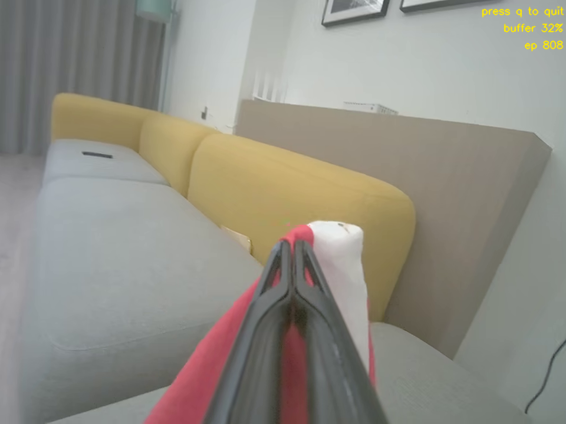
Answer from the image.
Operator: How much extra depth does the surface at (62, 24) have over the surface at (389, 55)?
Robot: 1.39 m
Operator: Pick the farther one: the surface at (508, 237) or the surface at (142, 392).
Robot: the surface at (508, 237)
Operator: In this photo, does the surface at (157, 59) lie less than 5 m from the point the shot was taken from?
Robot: yes
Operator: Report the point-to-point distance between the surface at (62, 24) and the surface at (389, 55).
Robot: 3.07 m
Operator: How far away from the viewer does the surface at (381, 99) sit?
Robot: 1.33 m
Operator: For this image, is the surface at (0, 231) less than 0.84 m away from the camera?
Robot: no
